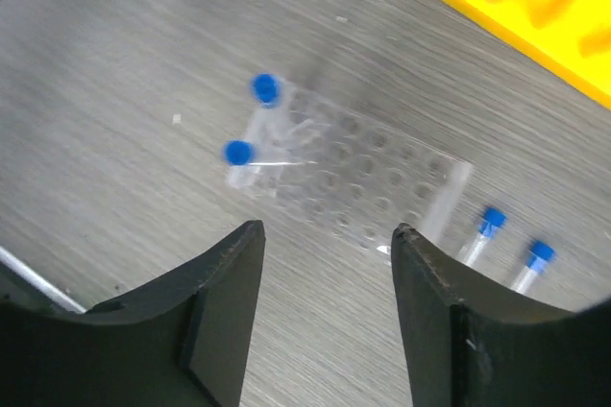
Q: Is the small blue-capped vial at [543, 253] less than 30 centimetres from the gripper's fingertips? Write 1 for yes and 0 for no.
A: 1
